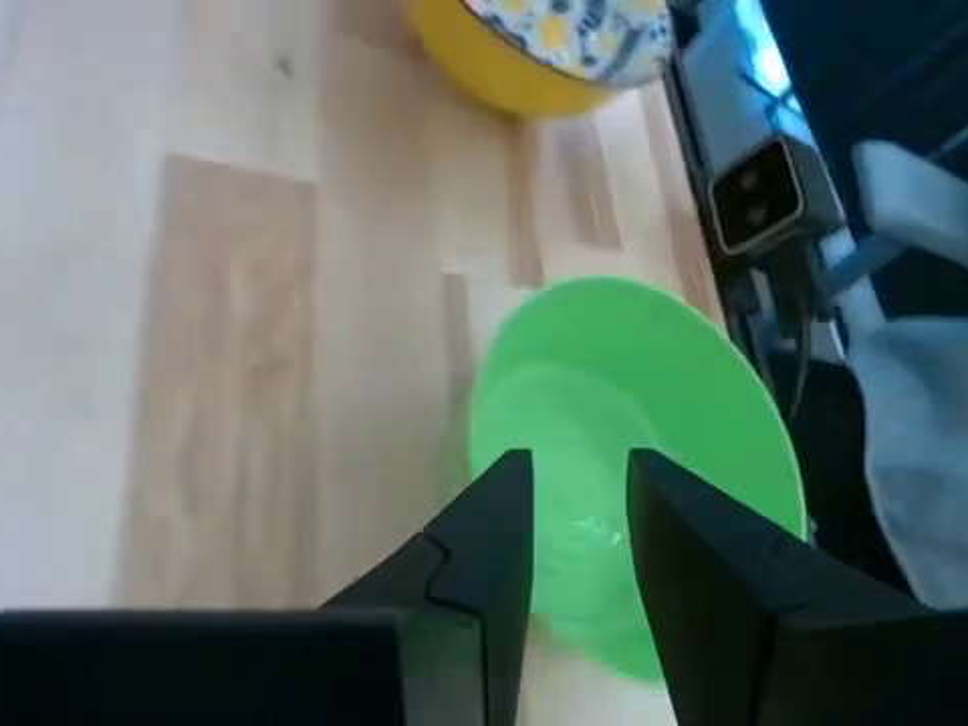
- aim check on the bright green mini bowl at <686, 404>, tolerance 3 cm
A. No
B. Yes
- A. No
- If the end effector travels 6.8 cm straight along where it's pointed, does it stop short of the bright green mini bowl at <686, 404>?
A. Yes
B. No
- A. Yes
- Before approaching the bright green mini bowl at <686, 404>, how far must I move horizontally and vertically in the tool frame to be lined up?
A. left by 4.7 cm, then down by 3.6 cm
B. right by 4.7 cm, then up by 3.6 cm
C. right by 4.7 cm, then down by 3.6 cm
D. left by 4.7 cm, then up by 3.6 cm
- C. right by 4.7 cm, then down by 3.6 cm
